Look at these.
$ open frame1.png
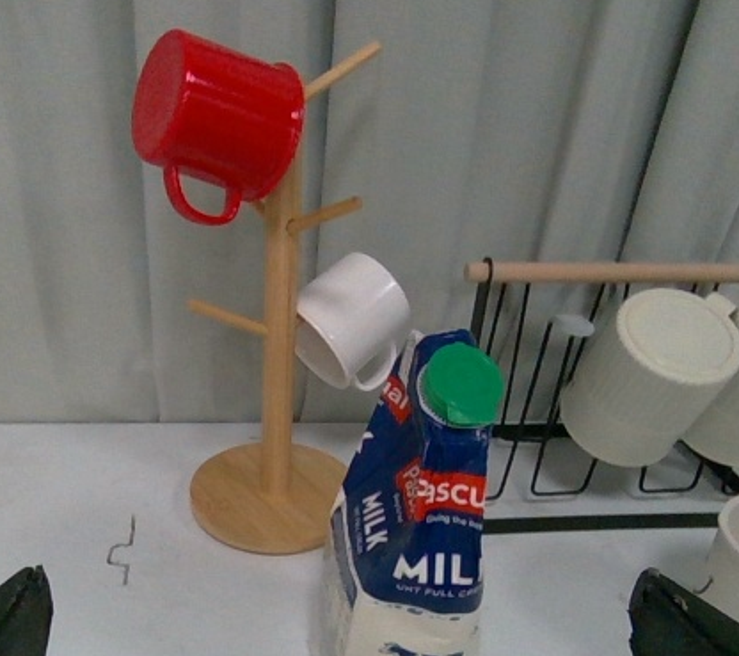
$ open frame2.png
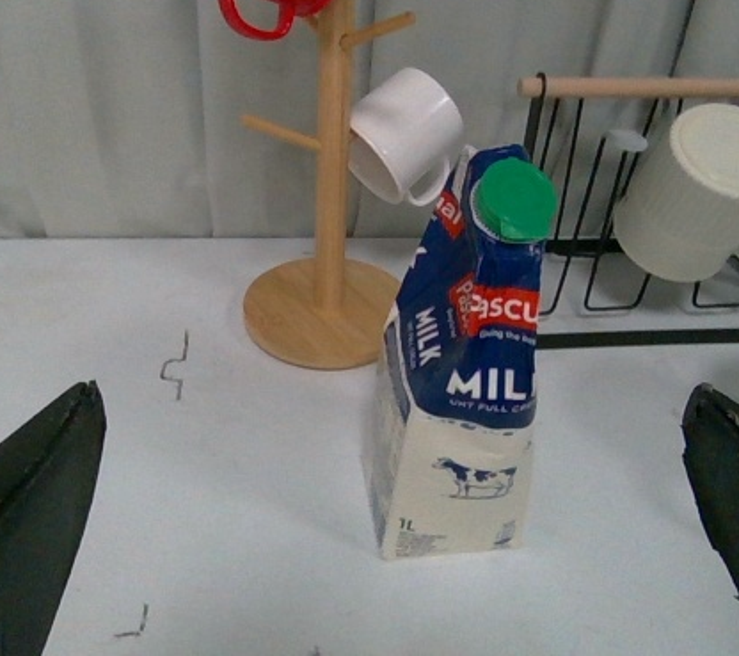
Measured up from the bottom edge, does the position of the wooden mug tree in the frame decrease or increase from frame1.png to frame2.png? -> increase
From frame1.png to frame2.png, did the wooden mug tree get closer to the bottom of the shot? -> no
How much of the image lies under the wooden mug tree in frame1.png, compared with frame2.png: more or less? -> less
